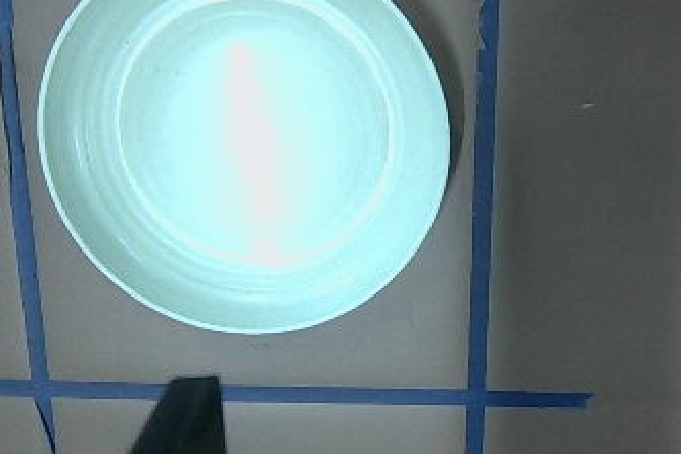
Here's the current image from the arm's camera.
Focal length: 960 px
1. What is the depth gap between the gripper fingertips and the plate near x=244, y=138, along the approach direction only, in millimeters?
318 millimeters
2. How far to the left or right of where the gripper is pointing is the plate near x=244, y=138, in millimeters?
left by 116 millimeters
